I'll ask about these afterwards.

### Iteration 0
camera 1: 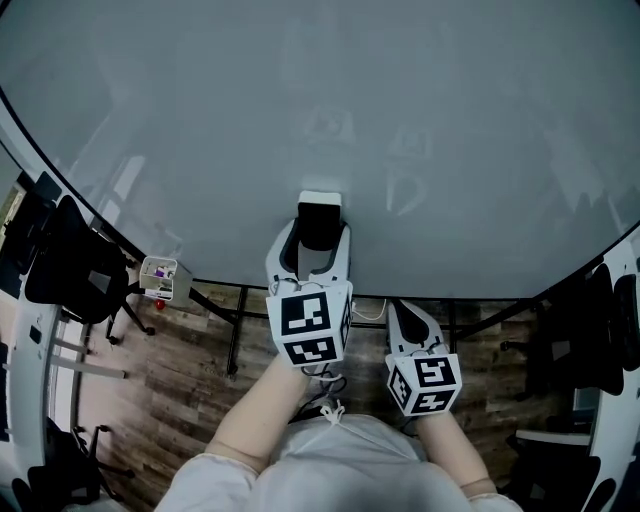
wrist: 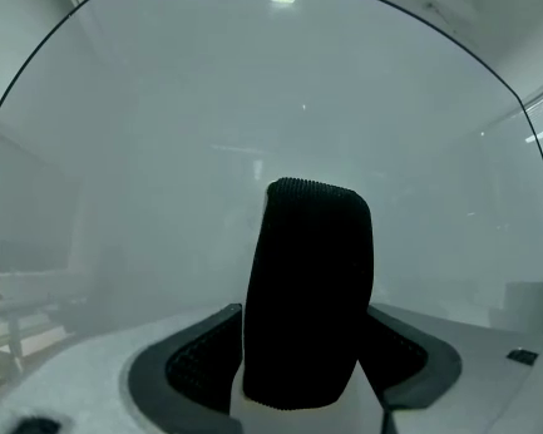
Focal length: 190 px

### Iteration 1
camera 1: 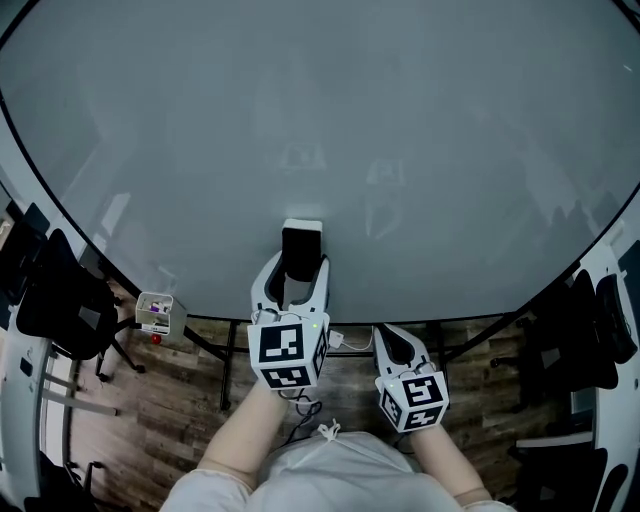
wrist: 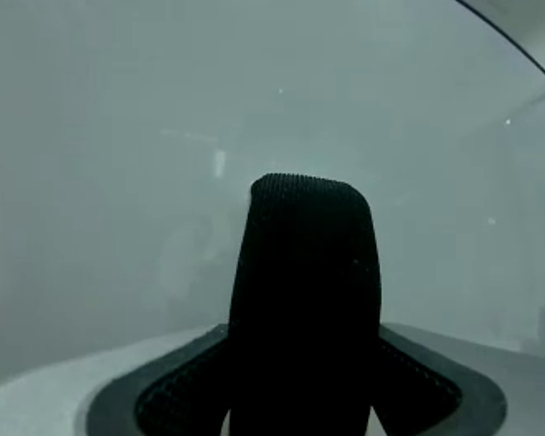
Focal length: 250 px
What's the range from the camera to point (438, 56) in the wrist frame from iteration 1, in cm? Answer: about 19.3 cm
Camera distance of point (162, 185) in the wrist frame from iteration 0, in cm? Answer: about 10.7 cm
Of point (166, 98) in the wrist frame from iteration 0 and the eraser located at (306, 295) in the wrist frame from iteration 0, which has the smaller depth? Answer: the eraser located at (306, 295) in the wrist frame from iteration 0
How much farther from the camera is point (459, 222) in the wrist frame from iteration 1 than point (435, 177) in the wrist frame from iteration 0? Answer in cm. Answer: 2.8 cm
